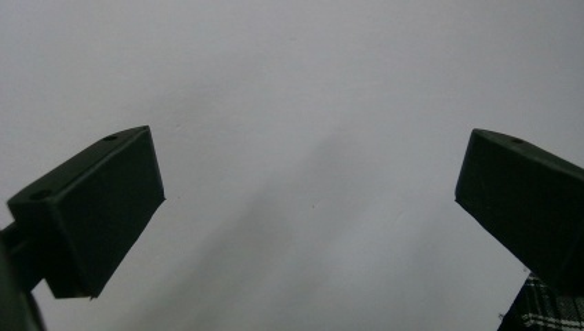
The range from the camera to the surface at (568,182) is 6 cm.
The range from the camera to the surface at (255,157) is 16 cm.
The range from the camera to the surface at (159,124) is 16 cm.
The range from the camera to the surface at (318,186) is 16 cm.
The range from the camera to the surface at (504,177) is 8 cm.
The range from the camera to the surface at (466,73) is 20 cm.
